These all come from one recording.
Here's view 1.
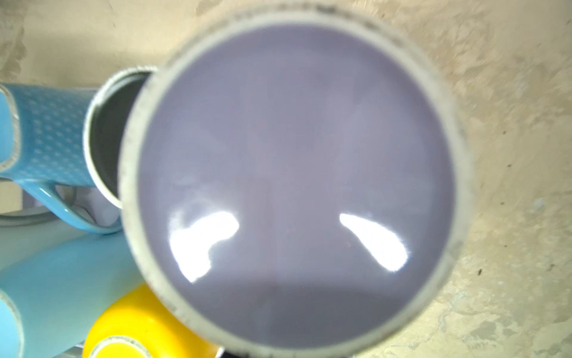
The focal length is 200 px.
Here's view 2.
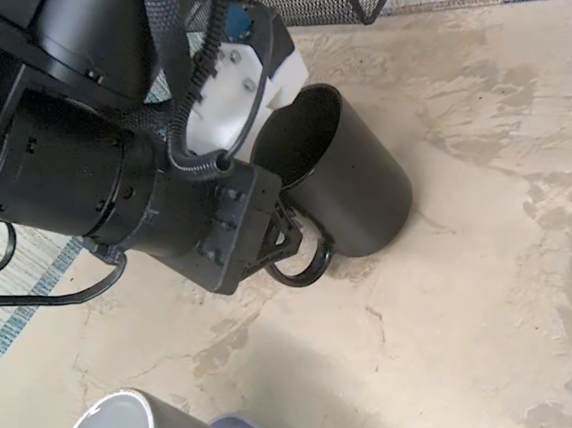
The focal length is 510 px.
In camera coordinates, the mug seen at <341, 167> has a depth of 0.337 m.
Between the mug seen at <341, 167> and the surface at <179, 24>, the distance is 0.161 m.
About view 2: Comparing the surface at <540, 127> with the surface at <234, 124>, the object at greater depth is the surface at <540, 127>.
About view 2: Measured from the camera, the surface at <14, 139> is 0.202 m away.
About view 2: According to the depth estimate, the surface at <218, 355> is 0.431 m from the camera.
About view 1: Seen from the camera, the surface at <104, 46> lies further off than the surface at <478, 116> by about 0.048 m.
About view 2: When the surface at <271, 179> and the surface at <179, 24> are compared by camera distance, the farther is the surface at <271, 179>.
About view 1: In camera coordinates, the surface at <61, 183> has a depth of 0.149 m.
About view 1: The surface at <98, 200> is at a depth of 0.233 m.
